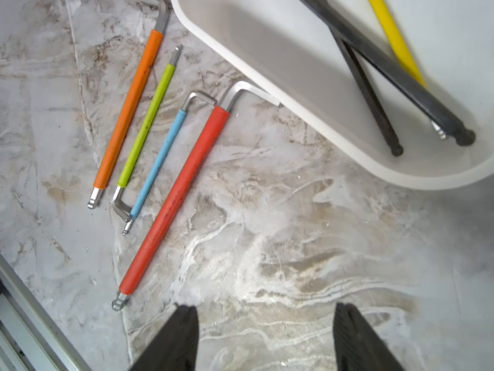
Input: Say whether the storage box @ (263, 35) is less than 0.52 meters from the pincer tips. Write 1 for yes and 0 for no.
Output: 1
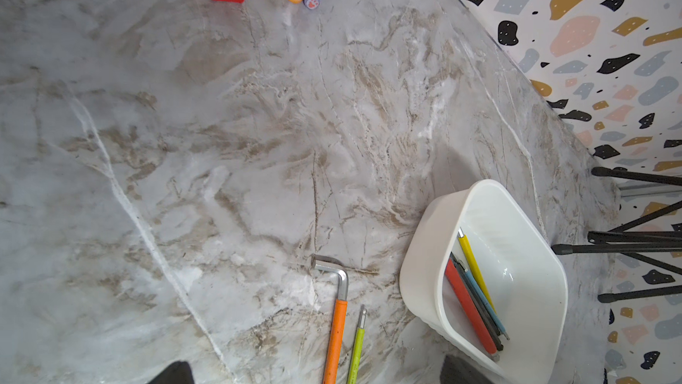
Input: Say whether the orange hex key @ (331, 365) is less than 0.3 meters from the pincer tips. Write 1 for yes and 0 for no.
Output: 1
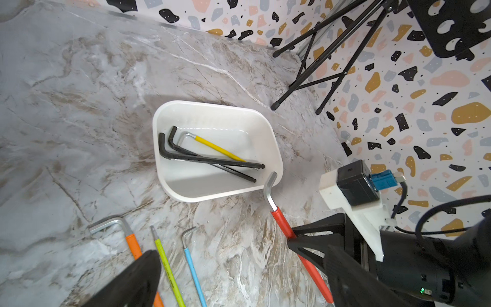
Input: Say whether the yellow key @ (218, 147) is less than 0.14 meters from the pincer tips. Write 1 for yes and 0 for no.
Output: 0
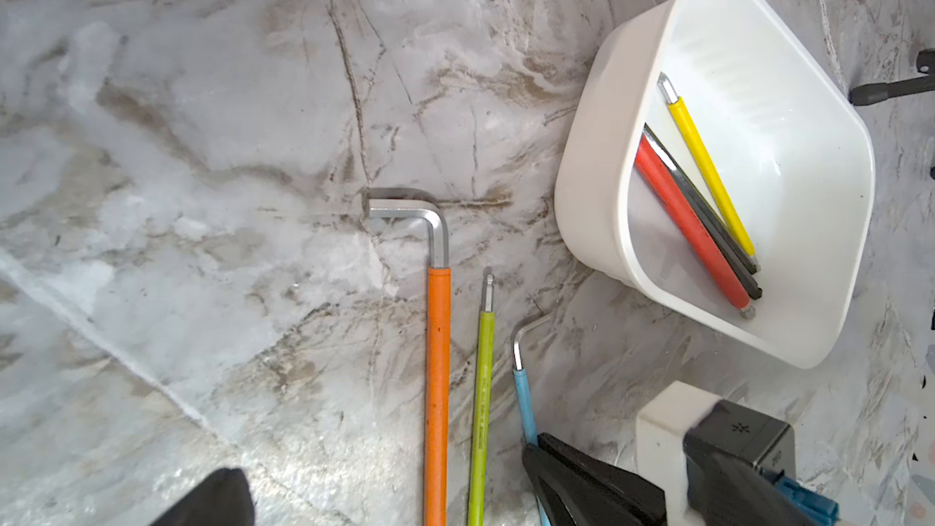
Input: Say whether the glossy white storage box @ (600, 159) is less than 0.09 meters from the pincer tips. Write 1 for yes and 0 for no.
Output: 0
